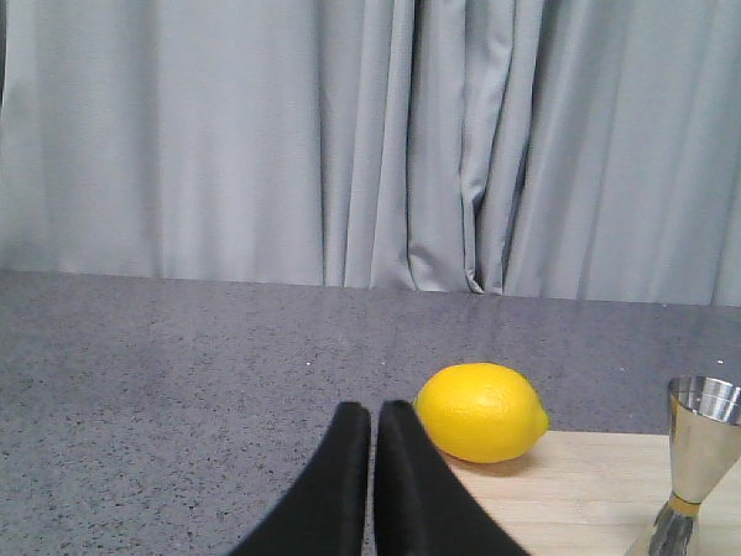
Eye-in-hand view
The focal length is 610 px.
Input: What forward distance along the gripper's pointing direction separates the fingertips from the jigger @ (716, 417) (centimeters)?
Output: roughly 17.0 cm
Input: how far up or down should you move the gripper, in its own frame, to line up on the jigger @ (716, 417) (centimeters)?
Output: down by 10.9 cm
